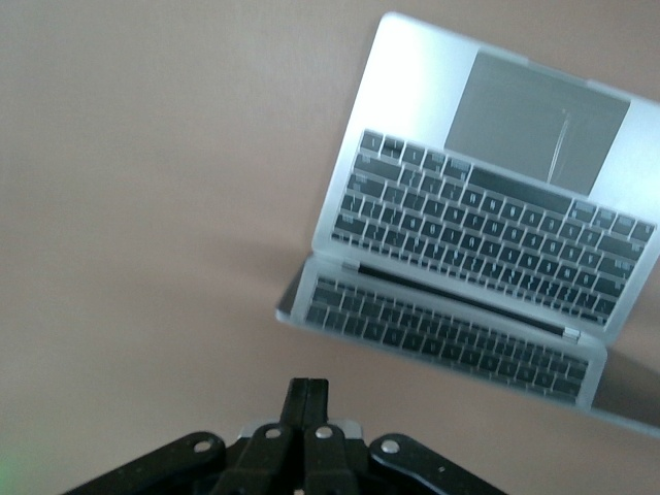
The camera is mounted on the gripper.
Depth of the spot at pixel (131, 424) from the viewer? Tell me briefly. 0.421 metres, roughly.
For the spot at pixel (339, 53) and the spot at pixel (68, 384), which is farther from the camera? Tell me briefly. The spot at pixel (68, 384), by depth.
i need the depth for the spot at pixel (333, 58)
Tell me briefly. Around 0.336 metres.
What's the range from the camera to the spot at pixel (195, 65)? Tell me briefly. Around 0.341 metres.
If I'm looking through this camera, how far away is the spot at pixel (161, 129)? Tell me briefly. Maybe 0.354 metres.
For this image, determine the depth of the spot at pixel (612, 309). Tell me briefly. 0.370 metres or so.
Measure the spot at pixel (131, 424) to the spot at pixel (161, 129), straight line. Answer in a sentence. I get 0.307 metres.
